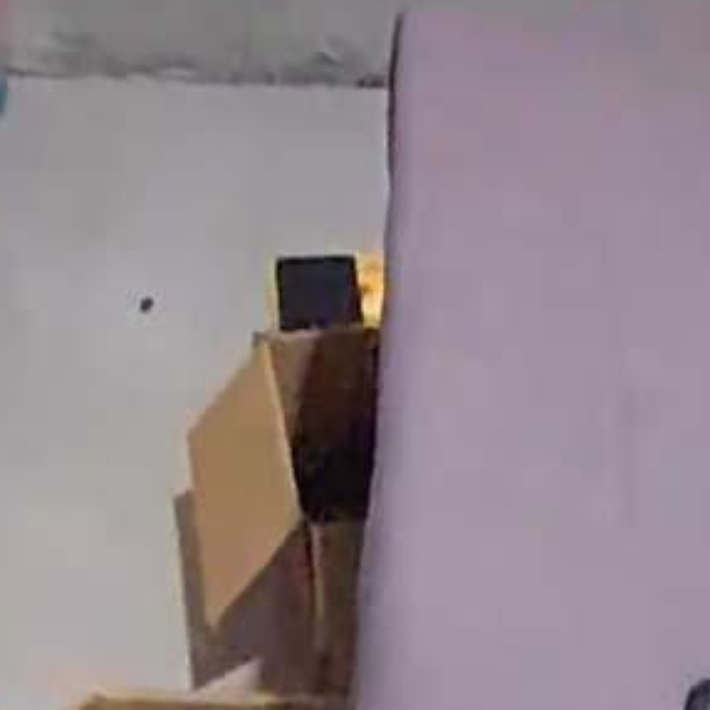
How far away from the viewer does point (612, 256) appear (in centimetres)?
100.0

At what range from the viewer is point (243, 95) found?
189.7 cm

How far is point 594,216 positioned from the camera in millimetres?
997

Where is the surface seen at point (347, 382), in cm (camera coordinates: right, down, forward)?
(-0.6, 2.3, 127.5)

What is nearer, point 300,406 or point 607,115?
point 607,115

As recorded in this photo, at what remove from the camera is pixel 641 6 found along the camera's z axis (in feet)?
3.029

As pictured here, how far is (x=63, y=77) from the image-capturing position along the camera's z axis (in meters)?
2.015

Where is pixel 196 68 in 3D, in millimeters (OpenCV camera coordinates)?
(-210, -382, 1940)

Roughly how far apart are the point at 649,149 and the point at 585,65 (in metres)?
0.074

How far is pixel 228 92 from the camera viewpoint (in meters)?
1.903

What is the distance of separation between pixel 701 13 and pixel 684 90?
0.062 metres

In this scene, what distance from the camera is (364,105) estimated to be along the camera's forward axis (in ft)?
6.623

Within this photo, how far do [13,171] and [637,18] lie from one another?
1.084 metres

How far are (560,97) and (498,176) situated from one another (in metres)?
0.067

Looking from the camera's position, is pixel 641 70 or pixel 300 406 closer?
pixel 641 70

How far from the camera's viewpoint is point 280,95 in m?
1.945

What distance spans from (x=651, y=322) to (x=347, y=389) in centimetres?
32.2

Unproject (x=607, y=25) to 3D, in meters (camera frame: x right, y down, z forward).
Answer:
(0.160, -0.209, 0.921)

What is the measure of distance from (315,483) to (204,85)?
75.1 cm

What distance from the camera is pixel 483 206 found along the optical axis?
102.3 centimetres
